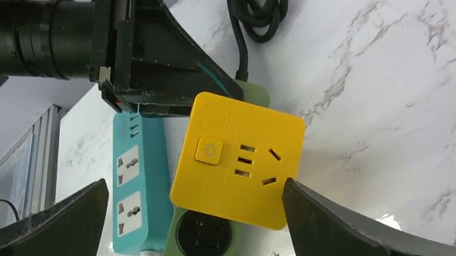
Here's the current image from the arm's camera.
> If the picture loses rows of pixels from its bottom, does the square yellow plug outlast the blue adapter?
yes
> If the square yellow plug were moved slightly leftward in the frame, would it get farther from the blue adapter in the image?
no
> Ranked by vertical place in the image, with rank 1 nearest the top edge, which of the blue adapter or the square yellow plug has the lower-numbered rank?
the square yellow plug
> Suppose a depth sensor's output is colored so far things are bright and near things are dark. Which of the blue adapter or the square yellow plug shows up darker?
the square yellow plug
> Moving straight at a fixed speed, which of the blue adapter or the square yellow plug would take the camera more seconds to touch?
the blue adapter
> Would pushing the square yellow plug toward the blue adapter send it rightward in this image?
no
